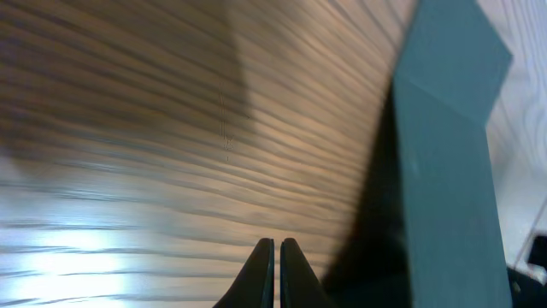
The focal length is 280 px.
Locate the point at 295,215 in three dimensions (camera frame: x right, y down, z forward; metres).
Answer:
(0.012, 0.036, 0.167)

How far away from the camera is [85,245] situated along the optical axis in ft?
0.339

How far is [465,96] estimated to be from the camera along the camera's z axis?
258 millimetres

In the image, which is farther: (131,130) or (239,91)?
(239,91)

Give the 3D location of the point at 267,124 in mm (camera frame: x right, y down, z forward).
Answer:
(-4, -14, 135)

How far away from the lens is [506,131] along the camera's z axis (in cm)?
36.7

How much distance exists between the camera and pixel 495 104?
0.313 m

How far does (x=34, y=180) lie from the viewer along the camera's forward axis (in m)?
0.088

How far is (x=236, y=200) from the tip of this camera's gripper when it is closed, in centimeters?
4.8

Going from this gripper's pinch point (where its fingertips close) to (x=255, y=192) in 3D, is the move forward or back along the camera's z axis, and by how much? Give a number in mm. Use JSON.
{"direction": "forward", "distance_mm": 48}

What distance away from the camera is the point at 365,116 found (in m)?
0.178

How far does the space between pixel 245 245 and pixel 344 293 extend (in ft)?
0.379

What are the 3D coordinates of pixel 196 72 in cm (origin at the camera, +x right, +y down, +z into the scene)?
(-3.1, -3.2, 10.8)

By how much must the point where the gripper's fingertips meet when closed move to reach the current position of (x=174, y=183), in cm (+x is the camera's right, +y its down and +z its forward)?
(-4.1, -2.1, 2.2)

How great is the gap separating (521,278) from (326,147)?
27.6 centimetres

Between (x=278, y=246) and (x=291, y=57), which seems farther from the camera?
(x=278, y=246)

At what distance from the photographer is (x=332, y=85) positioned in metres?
0.153

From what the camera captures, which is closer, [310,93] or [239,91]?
[239,91]

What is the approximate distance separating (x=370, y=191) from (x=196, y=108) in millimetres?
149

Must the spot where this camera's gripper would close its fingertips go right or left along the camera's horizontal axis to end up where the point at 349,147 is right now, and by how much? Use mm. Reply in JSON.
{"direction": "right", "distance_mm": 48}

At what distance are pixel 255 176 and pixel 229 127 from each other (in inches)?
1.22

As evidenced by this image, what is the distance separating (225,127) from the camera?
0.122 meters

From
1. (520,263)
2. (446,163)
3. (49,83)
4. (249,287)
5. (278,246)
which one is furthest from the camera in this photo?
(520,263)

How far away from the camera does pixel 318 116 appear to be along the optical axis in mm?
154

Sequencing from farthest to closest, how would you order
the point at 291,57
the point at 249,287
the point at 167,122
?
the point at 291,57, the point at 167,122, the point at 249,287

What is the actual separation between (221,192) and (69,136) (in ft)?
0.208

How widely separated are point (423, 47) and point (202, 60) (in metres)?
0.162
